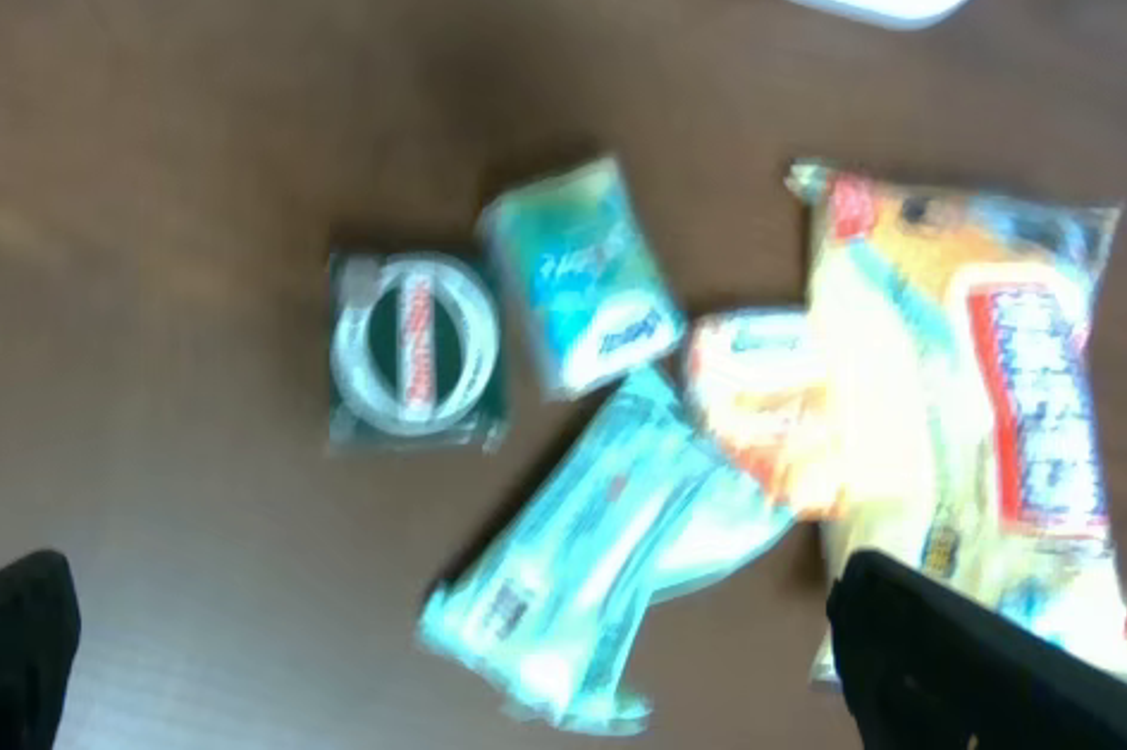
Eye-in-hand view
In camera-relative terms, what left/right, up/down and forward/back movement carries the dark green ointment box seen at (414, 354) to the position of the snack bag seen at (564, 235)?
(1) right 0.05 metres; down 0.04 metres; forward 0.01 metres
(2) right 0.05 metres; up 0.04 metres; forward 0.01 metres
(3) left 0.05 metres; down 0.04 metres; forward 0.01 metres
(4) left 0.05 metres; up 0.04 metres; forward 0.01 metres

2

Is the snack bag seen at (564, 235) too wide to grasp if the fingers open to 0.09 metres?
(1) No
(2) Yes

1

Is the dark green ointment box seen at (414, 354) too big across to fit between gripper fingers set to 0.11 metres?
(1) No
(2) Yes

1

